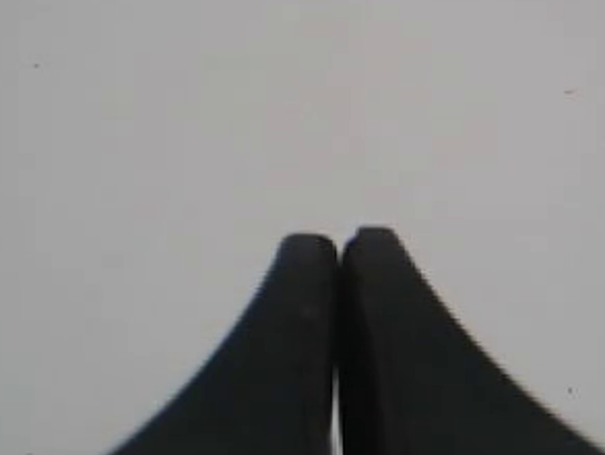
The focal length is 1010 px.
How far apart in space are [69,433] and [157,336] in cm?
4.3

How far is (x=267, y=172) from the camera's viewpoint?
0.413 metres

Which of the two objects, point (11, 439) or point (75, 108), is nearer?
point (11, 439)

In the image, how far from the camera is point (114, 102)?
1.500ft

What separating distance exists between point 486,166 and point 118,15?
0.709ft

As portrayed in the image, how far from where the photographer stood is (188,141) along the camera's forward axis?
0.433 m

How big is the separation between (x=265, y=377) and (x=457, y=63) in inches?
15.36

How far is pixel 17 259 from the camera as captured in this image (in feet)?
1.272

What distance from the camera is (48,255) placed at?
0.388m

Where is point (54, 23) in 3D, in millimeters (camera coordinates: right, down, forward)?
(-127, -103, 514)

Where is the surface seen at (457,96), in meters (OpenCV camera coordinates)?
(0.068, -0.057, 0.444)

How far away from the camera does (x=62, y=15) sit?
51.9 cm

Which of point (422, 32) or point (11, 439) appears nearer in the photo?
point (11, 439)

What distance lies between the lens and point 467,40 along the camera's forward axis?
47.6cm

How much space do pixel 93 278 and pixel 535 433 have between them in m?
0.313

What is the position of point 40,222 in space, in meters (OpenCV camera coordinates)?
(-0.102, -0.003, 0.402)

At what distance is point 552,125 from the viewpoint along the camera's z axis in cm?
42.5

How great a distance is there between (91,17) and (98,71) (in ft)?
0.172

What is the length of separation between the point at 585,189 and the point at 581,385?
0.094m

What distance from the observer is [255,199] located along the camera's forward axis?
40.2 cm
